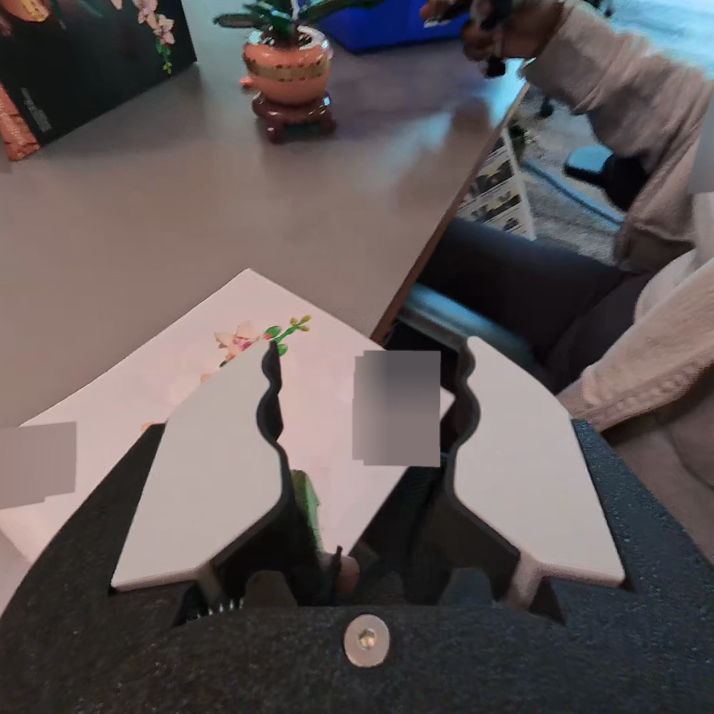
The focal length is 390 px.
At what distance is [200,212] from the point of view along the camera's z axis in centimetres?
33.5

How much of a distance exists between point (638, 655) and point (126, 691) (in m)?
0.063

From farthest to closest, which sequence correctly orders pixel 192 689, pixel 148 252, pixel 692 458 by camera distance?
pixel 148 252, pixel 692 458, pixel 192 689

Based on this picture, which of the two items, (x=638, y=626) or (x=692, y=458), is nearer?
(x=638, y=626)

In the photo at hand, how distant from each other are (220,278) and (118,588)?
25.7 cm

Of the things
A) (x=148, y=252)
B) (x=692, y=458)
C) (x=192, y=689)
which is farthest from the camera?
(x=148, y=252)

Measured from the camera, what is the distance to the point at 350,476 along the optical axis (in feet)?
0.679

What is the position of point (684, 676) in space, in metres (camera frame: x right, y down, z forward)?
(0.041, 0.040, 0.047)

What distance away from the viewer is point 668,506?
0.910 ft

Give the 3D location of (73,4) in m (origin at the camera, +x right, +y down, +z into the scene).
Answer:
(-0.252, -0.313, 0.366)

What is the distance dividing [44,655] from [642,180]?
617 mm

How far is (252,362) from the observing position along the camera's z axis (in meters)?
0.113

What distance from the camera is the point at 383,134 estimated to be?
422mm

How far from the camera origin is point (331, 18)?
0.539 meters

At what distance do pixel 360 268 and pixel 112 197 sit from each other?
224 millimetres

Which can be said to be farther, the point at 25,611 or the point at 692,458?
the point at 692,458

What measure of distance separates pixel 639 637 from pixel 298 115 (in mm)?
445

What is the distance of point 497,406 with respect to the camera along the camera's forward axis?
93mm

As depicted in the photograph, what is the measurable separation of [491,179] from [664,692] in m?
1.000

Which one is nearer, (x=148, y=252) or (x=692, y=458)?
(x=692, y=458)

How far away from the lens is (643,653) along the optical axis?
4.9 centimetres

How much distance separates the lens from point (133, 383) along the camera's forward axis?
23.7 cm

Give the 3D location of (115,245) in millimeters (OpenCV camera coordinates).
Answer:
(-185, -85, 309)
